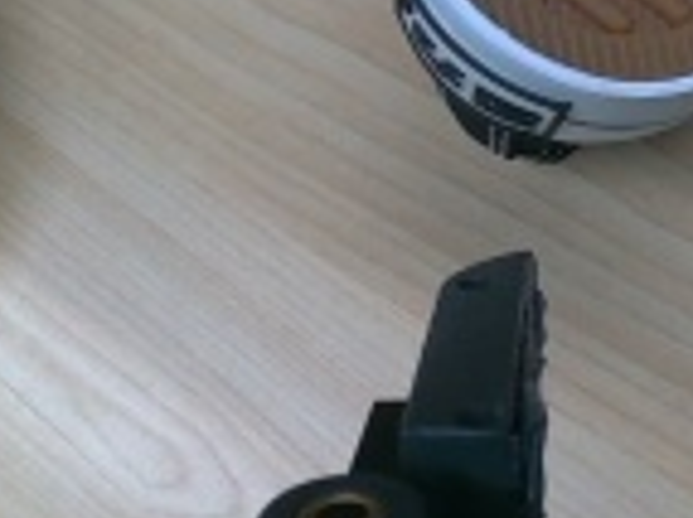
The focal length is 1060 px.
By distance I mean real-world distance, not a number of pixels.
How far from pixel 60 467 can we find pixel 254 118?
0.283 ft

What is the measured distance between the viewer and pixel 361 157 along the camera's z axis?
0.774ft

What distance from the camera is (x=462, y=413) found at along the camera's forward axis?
0.078m

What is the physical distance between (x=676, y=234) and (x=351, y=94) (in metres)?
0.078

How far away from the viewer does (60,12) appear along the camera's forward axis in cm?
26.0

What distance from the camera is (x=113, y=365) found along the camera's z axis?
24.4 centimetres

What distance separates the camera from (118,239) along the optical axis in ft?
0.814

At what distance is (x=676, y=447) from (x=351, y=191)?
0.292ft

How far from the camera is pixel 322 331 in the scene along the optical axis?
232 millimetres

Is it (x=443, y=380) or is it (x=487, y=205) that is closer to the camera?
(x=443, y=380)

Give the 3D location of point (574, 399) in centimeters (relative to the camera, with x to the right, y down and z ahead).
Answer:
(4.8, 2.9, 21.6)

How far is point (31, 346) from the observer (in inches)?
9.83

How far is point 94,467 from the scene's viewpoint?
0.793 ft

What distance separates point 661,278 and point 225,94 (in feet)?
0.346

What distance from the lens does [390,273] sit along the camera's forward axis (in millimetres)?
230

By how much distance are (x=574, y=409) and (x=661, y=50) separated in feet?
0.296

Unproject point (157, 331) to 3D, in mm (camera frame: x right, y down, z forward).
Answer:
(-39, 16, 242)

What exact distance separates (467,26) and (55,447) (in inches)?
5.61

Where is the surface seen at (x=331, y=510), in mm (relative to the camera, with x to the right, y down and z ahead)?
(-1, 17, 74)
